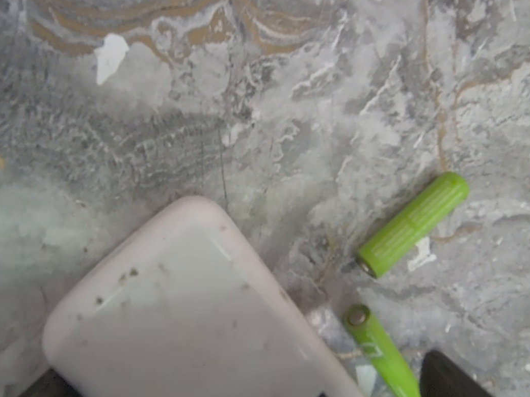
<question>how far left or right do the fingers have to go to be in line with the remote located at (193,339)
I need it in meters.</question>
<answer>left: 0.013 metres</answer>
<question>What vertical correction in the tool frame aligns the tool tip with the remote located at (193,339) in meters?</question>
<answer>up: 0.015 metres</answer>
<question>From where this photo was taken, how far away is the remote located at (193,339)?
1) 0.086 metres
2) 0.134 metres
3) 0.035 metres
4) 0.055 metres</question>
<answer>1) 0.086 metres</answer>
